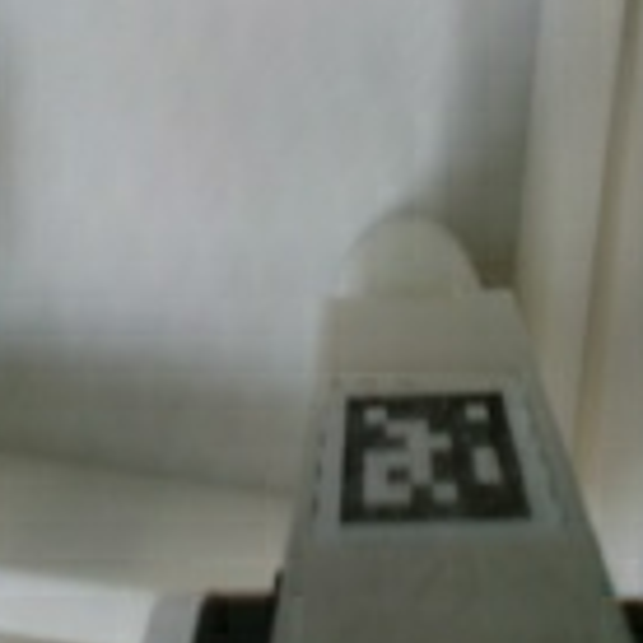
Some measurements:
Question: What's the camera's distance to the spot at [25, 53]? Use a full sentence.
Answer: From where the picture was taken, the spot at [25, 53] is about 0.138 metres away.

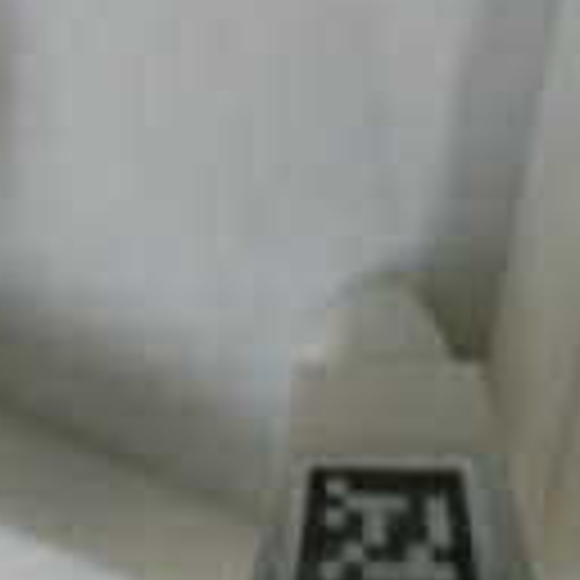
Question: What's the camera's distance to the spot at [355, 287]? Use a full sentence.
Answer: From where the picture was taken, the spot at [355, 287] is about 0.141 metres away.

